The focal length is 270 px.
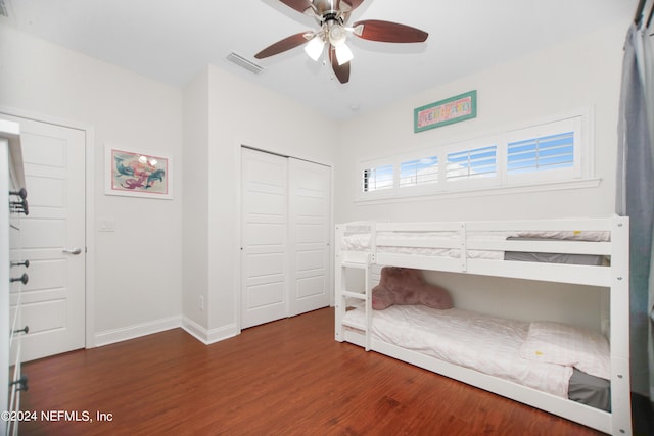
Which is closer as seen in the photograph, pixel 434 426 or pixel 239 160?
pixel 434 426

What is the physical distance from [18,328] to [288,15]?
263cm

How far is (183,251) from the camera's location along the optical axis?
3.00 m

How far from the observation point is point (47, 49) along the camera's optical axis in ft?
7.43

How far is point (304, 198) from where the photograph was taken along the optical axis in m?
3.54

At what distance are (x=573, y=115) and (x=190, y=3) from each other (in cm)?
311

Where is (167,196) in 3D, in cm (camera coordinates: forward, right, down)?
(292, -173, -23)

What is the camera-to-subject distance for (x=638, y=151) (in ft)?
5.37

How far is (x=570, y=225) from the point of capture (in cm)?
156

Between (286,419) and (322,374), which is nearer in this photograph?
(286,419)

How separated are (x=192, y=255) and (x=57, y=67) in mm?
1982

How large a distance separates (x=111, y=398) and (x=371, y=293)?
1994 millimetres

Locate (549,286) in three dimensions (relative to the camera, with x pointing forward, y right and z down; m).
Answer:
(2.33, 1.92, 0.59)

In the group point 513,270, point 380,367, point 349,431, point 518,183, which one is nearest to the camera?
point 349,431

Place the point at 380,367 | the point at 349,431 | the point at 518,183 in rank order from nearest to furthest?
the point at 349,431, the point at 380,367, the point at 518,183

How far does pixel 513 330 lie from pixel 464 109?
7.04 ft

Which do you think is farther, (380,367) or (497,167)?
(497,167)

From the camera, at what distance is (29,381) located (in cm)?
193

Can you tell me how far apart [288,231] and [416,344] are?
188 cm

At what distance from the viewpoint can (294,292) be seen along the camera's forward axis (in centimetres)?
338

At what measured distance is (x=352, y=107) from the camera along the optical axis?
138 inches

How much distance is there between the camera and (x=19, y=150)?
2.80ft

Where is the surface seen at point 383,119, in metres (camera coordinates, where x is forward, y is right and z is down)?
(3.49, 0.74, -1.27)
